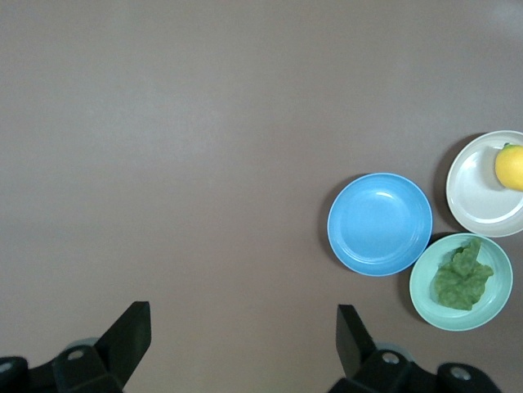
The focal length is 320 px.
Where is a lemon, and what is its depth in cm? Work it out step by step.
Pixel: (509, 159)
Endpoints: (509, 143), (509, 187)
Span in the image = 187 − 143 = 44 px
Real span ≈ 8.0 cm
Distance from the camera = focal length × real span / span in the image = 320 × 8.0 / 44 = 58.2 cm
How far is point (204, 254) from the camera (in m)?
0.632
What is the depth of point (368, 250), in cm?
61.7
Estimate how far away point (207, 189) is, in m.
0.613
